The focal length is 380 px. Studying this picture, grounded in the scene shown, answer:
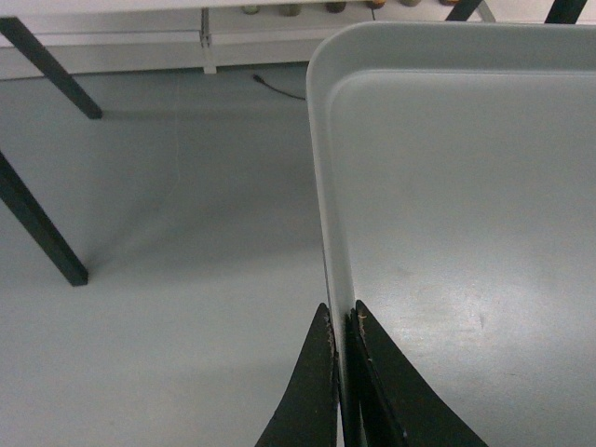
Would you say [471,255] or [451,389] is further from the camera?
[471,255]

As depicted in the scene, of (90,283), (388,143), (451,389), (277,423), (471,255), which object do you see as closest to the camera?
(277,423)

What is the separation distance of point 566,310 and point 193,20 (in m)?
1.30

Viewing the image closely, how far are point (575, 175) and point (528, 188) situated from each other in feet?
0.07

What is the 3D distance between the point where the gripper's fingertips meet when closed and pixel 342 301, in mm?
4

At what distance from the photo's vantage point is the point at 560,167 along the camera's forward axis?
137mm

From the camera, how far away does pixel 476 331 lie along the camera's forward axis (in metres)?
0.10

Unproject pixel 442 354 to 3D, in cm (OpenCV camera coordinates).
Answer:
(3.7, 3.4, 10.0)

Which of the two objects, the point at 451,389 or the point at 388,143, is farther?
the point at 388,143

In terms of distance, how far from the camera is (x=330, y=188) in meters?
0.13

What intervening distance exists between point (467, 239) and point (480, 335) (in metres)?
0.03

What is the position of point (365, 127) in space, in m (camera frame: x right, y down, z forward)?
(0.023, -0.038, 0.139)

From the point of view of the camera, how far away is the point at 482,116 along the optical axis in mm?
147

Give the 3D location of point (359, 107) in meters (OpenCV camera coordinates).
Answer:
(0.021, -0.046, 0.143)

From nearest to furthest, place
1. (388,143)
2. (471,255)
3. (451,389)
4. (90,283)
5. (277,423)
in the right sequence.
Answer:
(277,423) → (451,389) → (471,255) → (388,143) → (90,283)

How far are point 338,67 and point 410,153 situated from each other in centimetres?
4.3

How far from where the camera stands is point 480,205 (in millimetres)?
125

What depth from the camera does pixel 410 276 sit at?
0.11m

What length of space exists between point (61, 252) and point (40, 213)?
11.0cm

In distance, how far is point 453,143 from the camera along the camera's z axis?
0.455 ft

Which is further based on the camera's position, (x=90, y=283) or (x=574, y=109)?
(x=90, y=283)

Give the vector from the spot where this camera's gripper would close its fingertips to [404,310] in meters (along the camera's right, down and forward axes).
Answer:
(0.020, 0.000, 0.006)

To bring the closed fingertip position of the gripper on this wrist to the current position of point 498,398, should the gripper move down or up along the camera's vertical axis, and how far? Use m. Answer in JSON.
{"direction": "down", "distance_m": 0.021}

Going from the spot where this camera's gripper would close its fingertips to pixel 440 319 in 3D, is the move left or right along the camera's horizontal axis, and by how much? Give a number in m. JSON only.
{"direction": "right", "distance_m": 0.029}

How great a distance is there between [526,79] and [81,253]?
106.7 cm

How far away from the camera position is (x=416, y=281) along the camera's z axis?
0.11 m

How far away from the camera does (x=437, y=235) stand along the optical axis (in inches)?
4.66
